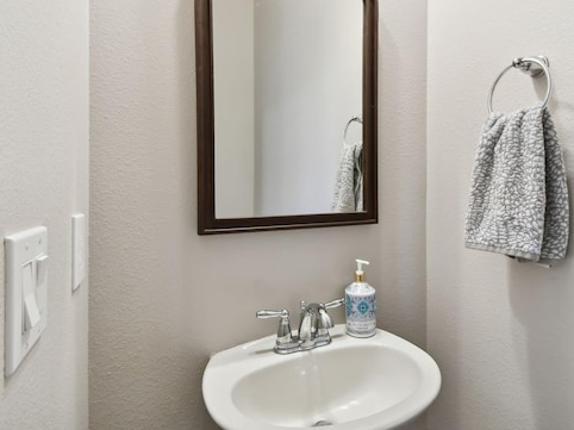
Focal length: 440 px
Operator: Compute the real length of the soap dispenser bottle located at (360,305). [m]
Robot: roughly 0.166 m
